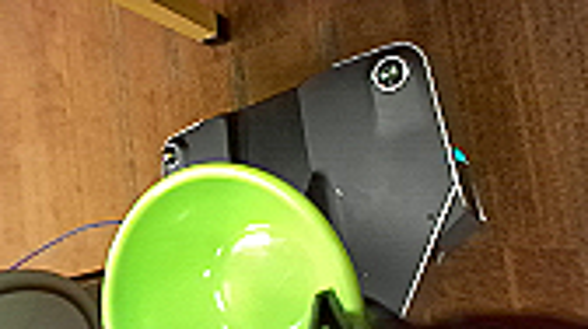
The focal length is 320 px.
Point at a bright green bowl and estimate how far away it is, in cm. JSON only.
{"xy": [229, 253], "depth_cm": 16.2}
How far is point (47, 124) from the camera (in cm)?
175.9
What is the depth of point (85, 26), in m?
1.523
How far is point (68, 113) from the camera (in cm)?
163.2
